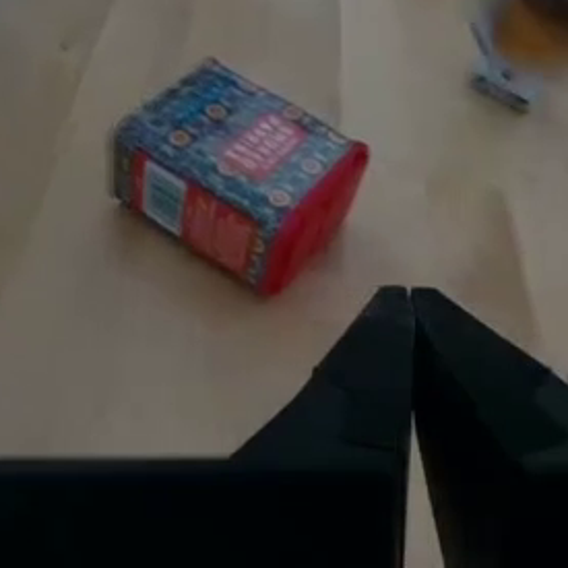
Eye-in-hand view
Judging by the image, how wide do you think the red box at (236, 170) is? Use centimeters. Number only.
9.3

